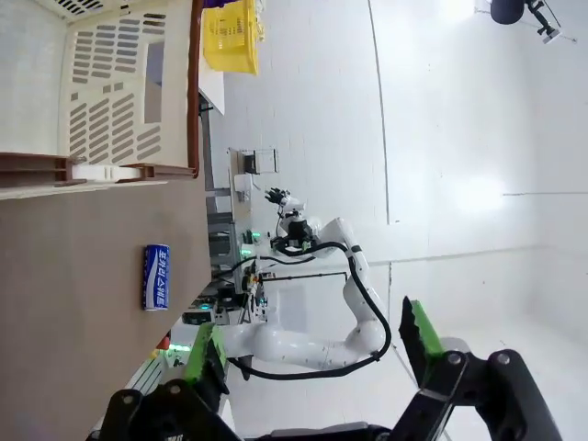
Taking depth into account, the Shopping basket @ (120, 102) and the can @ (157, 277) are thirty-eight centimetres apart.
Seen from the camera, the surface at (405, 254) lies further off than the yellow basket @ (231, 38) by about three hundred six centimetres.
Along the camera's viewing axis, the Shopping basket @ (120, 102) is thirty-five centimetres out.
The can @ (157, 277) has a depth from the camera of sixty-two centimetres.
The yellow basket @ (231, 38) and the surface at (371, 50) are three hundred twenty centimetres apart.
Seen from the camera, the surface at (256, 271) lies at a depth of three hundred eight centimetres.
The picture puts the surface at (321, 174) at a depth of four hundred twelve centimetres.
